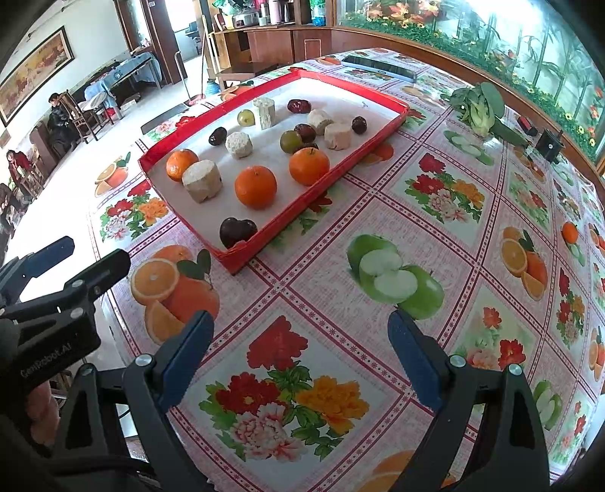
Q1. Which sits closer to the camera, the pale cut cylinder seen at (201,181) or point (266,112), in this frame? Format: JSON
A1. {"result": "pale cut cylinder seen at (201,181)"}

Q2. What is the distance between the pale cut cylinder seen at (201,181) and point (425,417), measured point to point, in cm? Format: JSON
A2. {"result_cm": 25.4}

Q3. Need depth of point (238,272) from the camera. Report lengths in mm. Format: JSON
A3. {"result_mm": 173}

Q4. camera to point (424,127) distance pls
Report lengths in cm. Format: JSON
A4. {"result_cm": 26.1}

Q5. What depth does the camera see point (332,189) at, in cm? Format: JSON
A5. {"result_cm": 20.9}

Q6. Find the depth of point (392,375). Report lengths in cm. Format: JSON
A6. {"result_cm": 13.1}

